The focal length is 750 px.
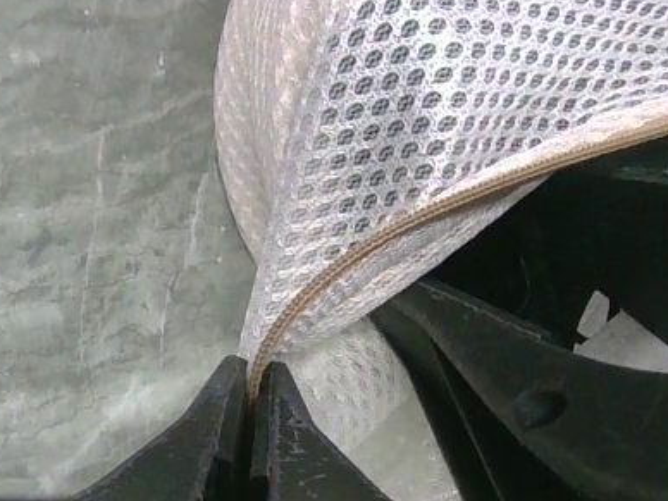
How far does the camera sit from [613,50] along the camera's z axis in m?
0.162

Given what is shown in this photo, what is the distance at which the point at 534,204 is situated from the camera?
18.1cm

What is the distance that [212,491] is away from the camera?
0.266 feet

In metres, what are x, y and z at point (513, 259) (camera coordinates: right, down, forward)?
(0.046, 0.002, 0.194)

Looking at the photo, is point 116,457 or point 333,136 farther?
point 116,457

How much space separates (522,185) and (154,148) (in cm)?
10.5

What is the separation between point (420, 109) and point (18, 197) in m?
0.109

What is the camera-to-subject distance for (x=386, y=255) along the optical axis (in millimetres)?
142

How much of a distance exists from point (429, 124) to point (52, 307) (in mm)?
114

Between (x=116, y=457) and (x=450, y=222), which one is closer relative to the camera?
(x=450, y=222)

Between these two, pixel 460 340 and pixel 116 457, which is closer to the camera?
pixel 460 340

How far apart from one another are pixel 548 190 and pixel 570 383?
0.071 metres

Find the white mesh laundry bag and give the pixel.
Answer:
(525, 59)

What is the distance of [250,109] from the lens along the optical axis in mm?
170

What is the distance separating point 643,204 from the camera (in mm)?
152

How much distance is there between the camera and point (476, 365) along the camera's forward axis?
0.417ft

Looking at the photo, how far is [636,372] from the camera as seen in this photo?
0.104 metres

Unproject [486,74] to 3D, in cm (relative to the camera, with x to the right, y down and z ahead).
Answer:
(3.0, -3.5, 15.2)
